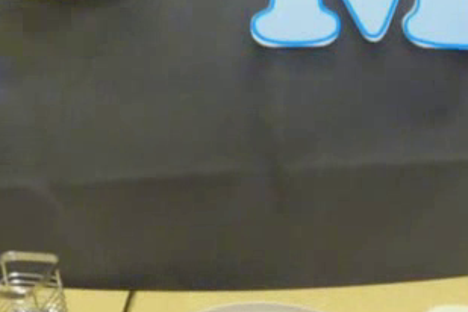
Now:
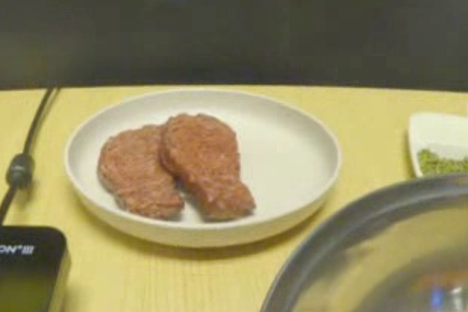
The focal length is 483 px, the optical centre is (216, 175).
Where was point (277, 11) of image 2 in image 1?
[316, 223]
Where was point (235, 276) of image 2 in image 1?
out of view
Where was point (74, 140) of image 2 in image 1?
out of view
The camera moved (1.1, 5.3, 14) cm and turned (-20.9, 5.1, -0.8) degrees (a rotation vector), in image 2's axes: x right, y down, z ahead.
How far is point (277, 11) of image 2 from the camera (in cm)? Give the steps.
Same point in image 1: (316, 223)
Lens distortion: too large to triangulate
Depth by eye ≈ 56.5 cm
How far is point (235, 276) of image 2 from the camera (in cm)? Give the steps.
Same point in image 1: out of view, so can't triangulate
Depth by eye ≈ 30.4 cm
